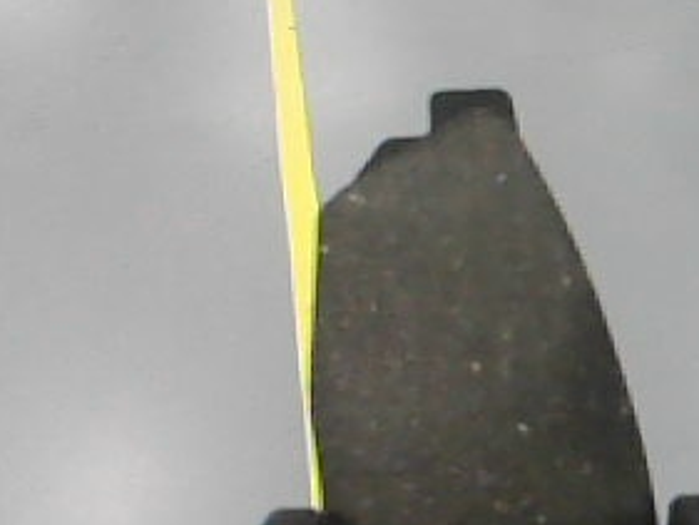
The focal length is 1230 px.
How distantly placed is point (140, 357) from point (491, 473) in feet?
5.448

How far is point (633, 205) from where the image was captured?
194.4 cm

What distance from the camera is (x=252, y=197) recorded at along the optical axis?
6.775 feet

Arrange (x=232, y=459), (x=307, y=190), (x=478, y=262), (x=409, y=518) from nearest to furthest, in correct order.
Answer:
(x=409, y=518)
(x=478, y=262)
(x=232, y=459)
(x=307, y=190)

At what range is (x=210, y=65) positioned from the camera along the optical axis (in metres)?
2.472

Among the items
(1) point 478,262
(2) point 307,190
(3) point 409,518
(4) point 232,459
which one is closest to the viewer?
(3) point 409,518

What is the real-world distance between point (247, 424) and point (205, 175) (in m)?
0.635

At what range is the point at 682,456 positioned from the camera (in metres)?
1.492

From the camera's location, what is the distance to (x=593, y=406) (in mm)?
136

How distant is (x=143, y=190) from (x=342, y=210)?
78.34 inches

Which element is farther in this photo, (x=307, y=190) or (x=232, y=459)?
(x=307, y=190)

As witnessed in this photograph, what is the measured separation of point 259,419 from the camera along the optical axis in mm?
1624

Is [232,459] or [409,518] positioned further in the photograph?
[232,459]

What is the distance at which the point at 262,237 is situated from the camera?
6.447 ft

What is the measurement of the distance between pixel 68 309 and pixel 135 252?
0.508 ft

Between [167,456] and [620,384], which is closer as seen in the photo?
[620,384]

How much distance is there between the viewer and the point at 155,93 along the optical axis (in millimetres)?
2396

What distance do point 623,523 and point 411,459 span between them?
24 millimetres

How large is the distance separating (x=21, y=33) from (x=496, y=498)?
2693 mm

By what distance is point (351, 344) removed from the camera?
145 millimetres

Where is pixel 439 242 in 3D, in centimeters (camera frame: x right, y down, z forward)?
(1.1, -0.2, 15.3)

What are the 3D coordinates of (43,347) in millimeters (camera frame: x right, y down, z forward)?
(-429, 121, 1804)

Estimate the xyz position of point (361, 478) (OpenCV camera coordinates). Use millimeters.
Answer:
(1, 23, 133)
